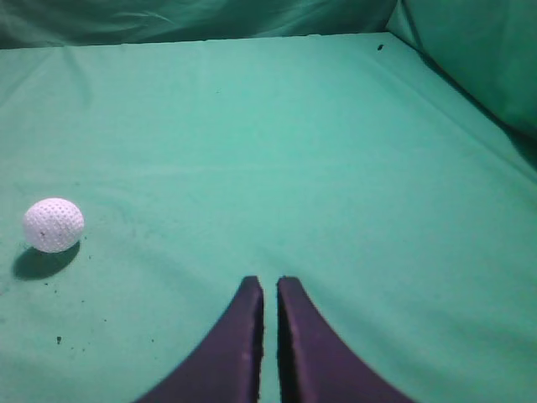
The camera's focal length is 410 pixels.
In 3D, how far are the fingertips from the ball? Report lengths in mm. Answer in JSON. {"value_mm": 217}
